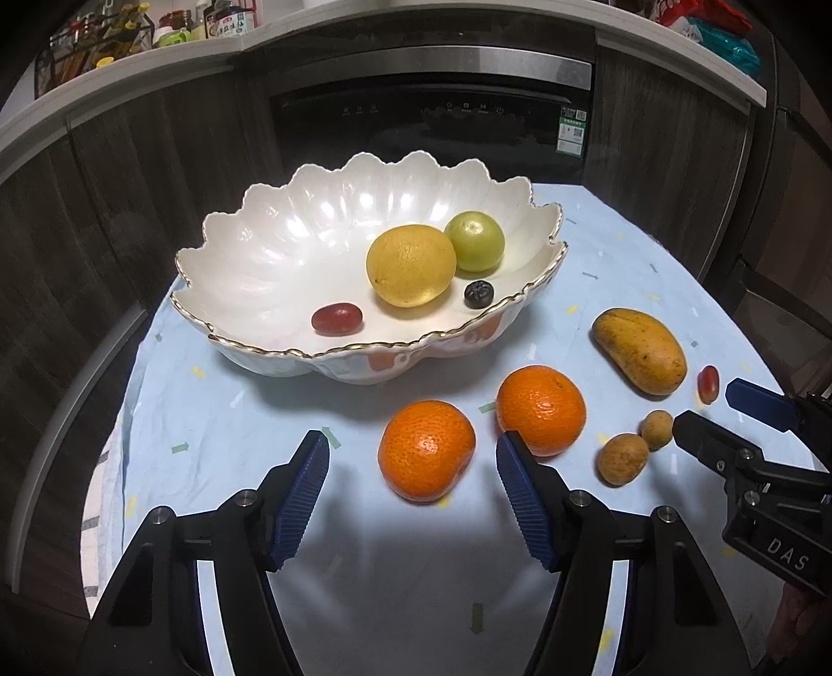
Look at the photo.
Given the large orange seen at (426,446), is the dark blueberry seen at (478,291) down or up from it in the picture?
=> Up
Does the large orange seen at (426,446) measure under 5 centimetres across? Yes or no?
=> Yes
Against the dark blueberry seen at (478,291), is the large orange seen at (426,446) nearer to or farther from the camera? Reply closer or farther.
=> Closer
